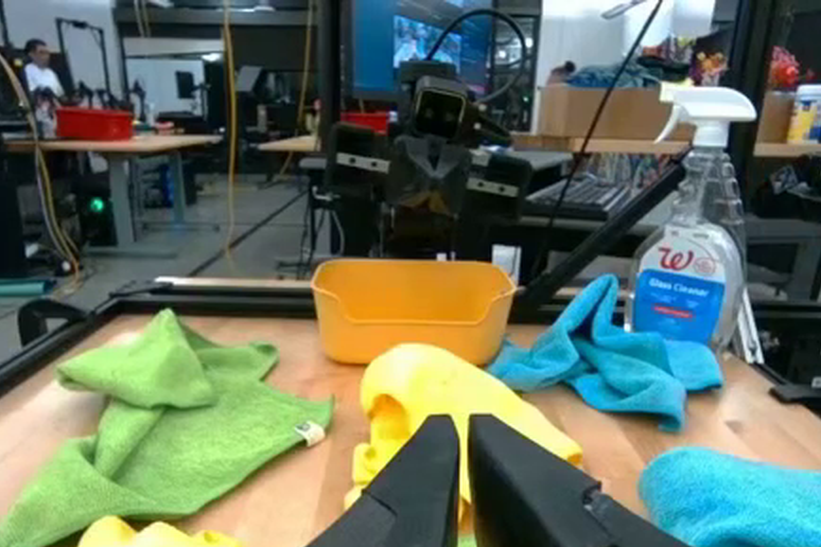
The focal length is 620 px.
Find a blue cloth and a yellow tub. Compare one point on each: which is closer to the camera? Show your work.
Blue cloth: pixel (634, 371), depth ~ 55.4 cm
Yellow tub: pixel (390, 301), depth ~ 73.3 cm
Compare the depths: 55.4 < 73.3
Answer: blue cloth
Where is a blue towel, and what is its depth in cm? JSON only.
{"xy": [768, 517], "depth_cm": 33.0}
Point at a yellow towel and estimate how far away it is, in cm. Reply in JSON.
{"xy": [420, 385], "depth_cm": 43.1}
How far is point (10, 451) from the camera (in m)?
0.461
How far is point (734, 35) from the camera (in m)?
0.672
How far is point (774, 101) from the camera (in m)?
2.473
